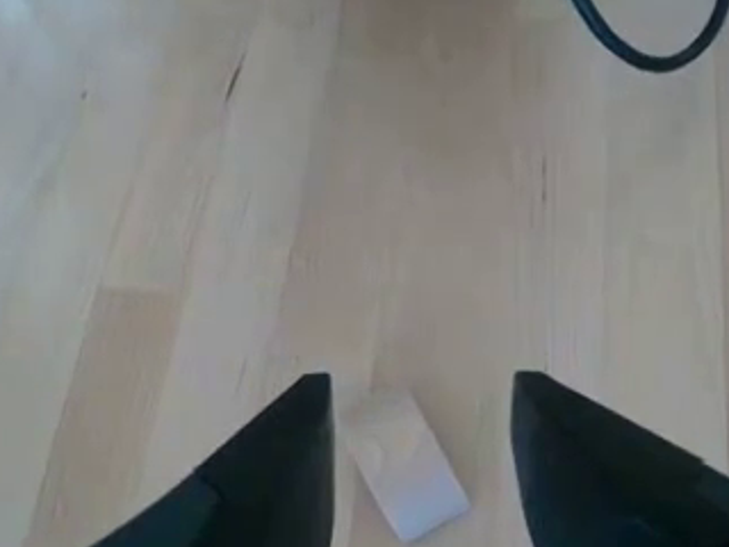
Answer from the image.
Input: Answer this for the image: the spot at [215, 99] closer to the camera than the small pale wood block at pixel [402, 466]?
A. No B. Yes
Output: A
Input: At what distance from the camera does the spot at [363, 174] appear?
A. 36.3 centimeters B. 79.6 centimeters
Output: A
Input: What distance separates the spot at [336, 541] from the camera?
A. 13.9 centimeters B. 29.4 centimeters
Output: B
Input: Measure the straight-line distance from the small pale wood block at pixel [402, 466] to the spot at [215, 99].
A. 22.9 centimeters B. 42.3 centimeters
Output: A
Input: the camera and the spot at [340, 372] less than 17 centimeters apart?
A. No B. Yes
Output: A
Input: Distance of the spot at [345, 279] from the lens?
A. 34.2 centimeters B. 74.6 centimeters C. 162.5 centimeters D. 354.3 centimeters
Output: A
